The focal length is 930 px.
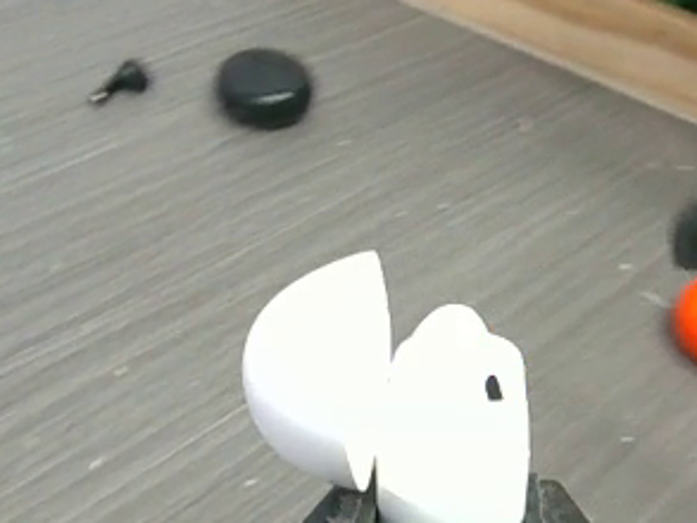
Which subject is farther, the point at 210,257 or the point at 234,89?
the point at 234,89

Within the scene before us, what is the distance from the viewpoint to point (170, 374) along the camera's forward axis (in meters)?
0.362

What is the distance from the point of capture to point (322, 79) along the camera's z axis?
517 millimetres

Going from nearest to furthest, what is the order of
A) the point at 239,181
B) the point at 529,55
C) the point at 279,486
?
the point at 279,486 < the point at 239,181 < the point at 529,55

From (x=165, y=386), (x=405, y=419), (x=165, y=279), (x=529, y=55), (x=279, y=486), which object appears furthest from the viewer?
(x=529, y=55)

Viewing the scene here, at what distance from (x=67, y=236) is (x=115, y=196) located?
0.032 meters

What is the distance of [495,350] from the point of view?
0.450 ft

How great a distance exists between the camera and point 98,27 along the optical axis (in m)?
0.531

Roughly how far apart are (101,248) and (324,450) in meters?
0.310

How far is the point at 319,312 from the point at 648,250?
0.347m

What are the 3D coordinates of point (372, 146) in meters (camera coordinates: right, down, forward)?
(0.013, -0.056, 0.479)

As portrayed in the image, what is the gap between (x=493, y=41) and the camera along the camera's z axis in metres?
0.564

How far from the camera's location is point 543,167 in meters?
0.480

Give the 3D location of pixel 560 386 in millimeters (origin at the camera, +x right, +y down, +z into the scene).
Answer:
(87, 51, 373)

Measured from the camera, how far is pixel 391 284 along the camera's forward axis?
0.409 meters

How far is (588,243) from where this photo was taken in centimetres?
43.9

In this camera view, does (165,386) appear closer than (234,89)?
Yes

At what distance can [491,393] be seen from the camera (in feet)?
0.433

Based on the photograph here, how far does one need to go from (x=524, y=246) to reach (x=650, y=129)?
5.34 inches

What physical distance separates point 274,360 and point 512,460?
1.33 inches

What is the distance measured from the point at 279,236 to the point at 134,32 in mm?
174

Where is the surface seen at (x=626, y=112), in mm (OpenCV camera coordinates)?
(157, -83, 525)

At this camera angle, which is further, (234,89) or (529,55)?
(529,55)
